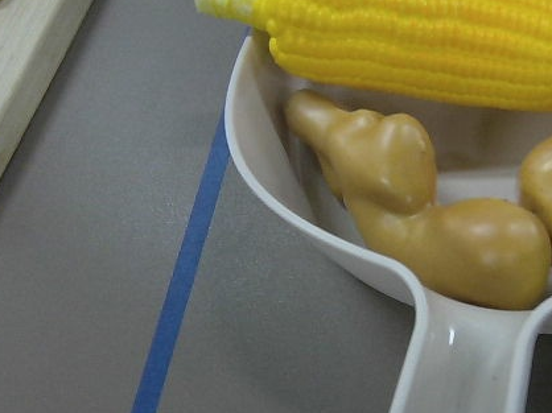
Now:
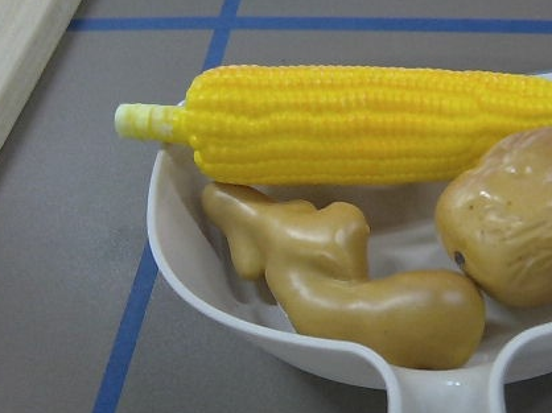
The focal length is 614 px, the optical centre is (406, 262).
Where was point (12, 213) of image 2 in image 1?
[64, 145]
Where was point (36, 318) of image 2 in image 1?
[90, 253]
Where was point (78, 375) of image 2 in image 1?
[135, 312]
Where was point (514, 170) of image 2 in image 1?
moved
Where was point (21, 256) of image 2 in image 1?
[74, 190]
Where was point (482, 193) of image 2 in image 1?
moved
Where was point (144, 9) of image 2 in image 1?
out of view
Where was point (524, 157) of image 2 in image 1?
moved
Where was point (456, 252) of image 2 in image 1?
moved
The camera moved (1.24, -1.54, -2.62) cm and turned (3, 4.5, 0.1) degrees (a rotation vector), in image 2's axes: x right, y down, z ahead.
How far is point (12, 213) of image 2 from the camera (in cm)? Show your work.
Same point in image 1: (64, 145)
Lens distortion: small
Corrected for the turn = (64, 145) rotated by (-3, -4.5, -0.1) degrees = (1, 174)
Disparity in y = 174 - 213 = -39 px
Pixels from centre = 174 - 262 = -88 px
Depth = (focal length * move down - pixels from centre * move ahead) / disparity = (614 * (-1.54) - (-88) * (-2.62)) / (-39) = (-945.56 - 230.56) / (-39) = -1176.12 / (-39) = 30.2 cm
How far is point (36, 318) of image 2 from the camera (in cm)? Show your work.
Same point in image 1: (90, 253)
Lens distortion: small
Corrected for the turn = (90, 253) rotated by (-3, -4.5, -0.1) degrees = (26, 286)
Disparity in y = 286 - 318 = -32 px
Pixels from centre = 286 - 262 = 24 px
Depth = (focal length * move down - pixels from centre * move ahead) / disparity = (614 * (-1.54) - 24 * (-2.62)) / (-32) = (-945.56 - (-62.88)) / (-32) = -882.68 / (-32) = 27.6 cm
